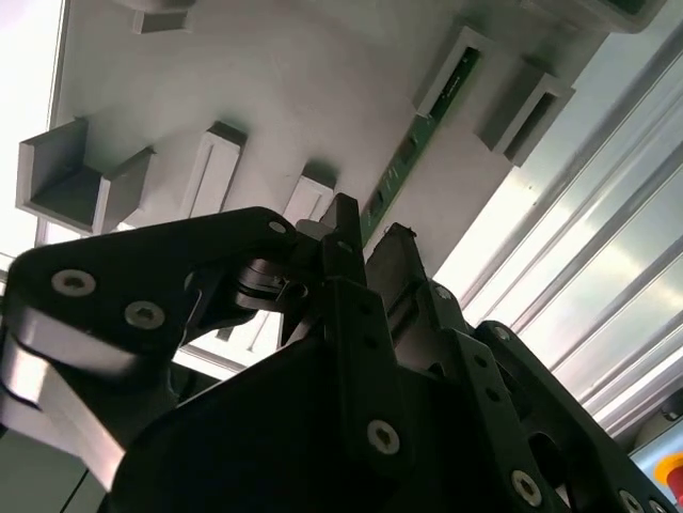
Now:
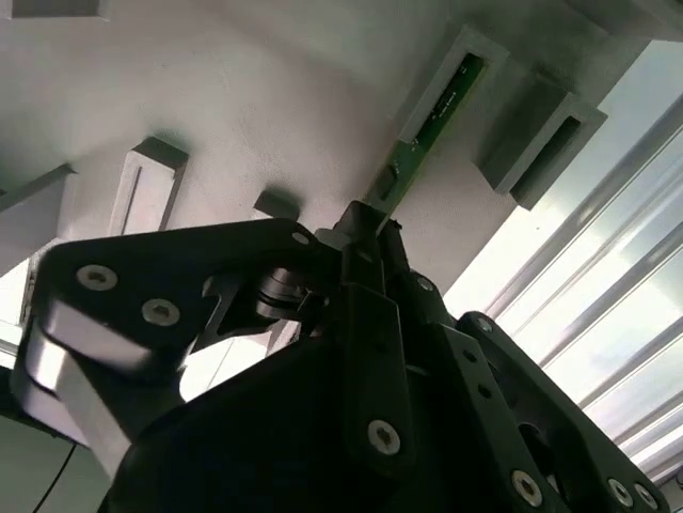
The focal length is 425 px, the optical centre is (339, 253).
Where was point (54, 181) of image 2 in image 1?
[140, 161]
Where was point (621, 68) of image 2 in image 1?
[588, 54]
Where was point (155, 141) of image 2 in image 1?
[221, 125]
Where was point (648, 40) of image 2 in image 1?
[607, 33]
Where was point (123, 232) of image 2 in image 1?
[195, 200]
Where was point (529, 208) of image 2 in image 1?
[519, 166]
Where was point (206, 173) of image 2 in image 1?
[262, 150]
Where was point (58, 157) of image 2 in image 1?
[144, 141]
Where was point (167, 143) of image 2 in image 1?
[230, 126]
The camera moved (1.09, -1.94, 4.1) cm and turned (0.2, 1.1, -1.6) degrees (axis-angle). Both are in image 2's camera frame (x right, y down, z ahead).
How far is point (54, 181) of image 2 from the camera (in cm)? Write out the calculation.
Same point in image 1: (140, 161)
Lens distortion: small
With the camera's turn undone = (140, 161) rotated by (-0.2, -1.1, 1.6) degrees = (133, 156)
Disparity in x = 133 - 54 = 79 px
Pixels from centre = 133 - 339 = -206 px
Depth = (focal length * move right - pixels from centre * move ahead) / disparity = (425 * 1.09 - (-206) * 4.1) / 79 = (463.25 - (-844.6)) / 79 = 1307.85 / 79 = 16.6 cm
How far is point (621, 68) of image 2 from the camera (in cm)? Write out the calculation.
Same point in image 1: (588, 54)
Lens distortion: small
With the camera's turn undone = (588, 54) rotated by (-0.2, -1.1, 1.6) degrees = (582, 65)
Disparity in x = 582 - 621 = -39 px
Pixels from centre = 582 - 339 = 243 px
Depth = (focal length * move right - pixels from centre * move ahead) / disparity = (425 * 1.09 - 243 * 4.1) / (-39) = (463.25 - 996.3) / (-39) = -533.05 / (-39) = 13.7 cm
